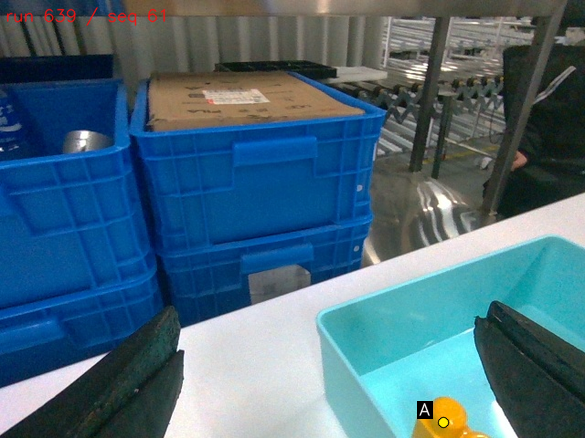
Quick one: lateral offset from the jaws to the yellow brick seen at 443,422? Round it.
Right by 10 cm
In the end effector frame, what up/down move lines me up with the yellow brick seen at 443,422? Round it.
Down by 19 cm
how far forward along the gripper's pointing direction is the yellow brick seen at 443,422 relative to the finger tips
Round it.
~8 cm
